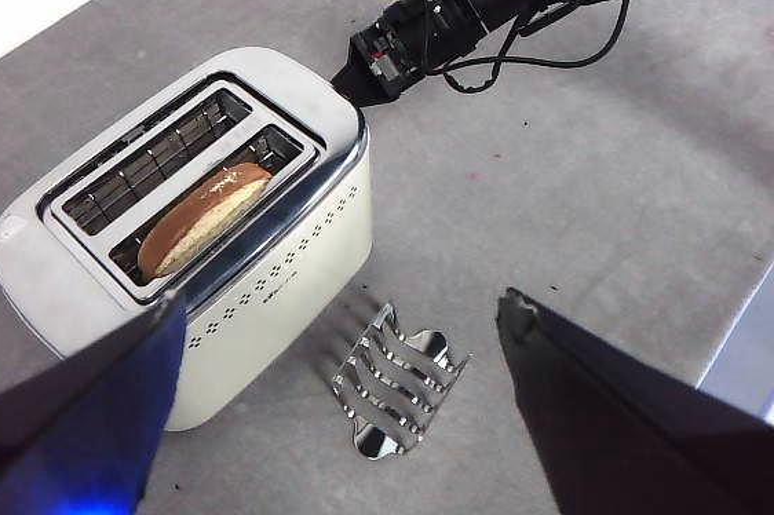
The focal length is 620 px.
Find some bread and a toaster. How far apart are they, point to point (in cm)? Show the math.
Bread: pixel (193, 222), depth ≈ 39.5 cm
Toaster: pixel (65, 243), depth ≈ 39.2 cm
Offset in the image plane ≈ 8.0 cm
Depth offset = 39.5 − 39.2 = 0.3 cm
Straight-line distance = √(offset in the image plane² + depth offset²) = √(8.0² + 0.3²) = 8.0 cm
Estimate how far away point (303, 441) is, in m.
0.49
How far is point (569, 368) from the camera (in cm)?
9.9
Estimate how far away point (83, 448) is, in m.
0.09
